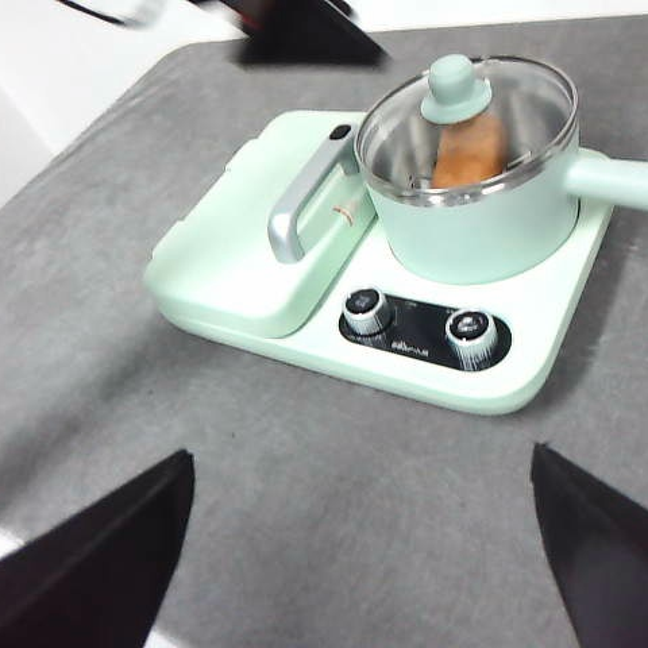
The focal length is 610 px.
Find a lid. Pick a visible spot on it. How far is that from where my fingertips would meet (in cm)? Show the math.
Where the fingertips would meet: at (366, 468), depth ≈ 12.3 cm
Lid: at (527, 93), depth ≈ 44.1 cm
Ahead = object depth - fingertip depth = 44.1 - 12.3 = 31.8 cm
Right of the fingertips ≈ 11.8 cm
Down from the fingertips ≈ -19.4 cm
Total distance = sqrt(ahead^2 + right^2 + down^2) = sqrt(31.8^2 + 11.8^2 + (-19.4)^2) = 39.1 cm
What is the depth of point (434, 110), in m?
0.423
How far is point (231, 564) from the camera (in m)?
0.431
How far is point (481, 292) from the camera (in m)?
0.447
